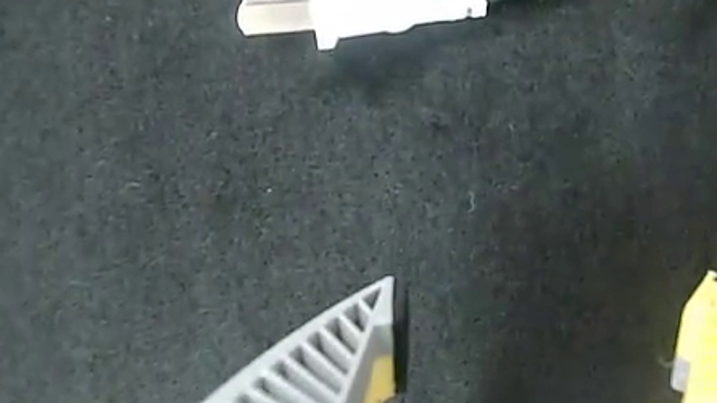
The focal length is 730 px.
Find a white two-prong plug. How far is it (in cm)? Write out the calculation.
Position in the image: (361, 7)
Edge pixels: (239, 5), (455, 20)
Size in pixels = √((455 − 239)² + (20 − 5)²) = 217 px
Physical size ≈ 4.8 cm
Distance = focal length × physical size / size in pixels = 730 × 4.8 / 217 = 16.1 cm
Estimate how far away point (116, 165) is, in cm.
17.1
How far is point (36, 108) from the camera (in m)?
0.17
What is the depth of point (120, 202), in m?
0.17
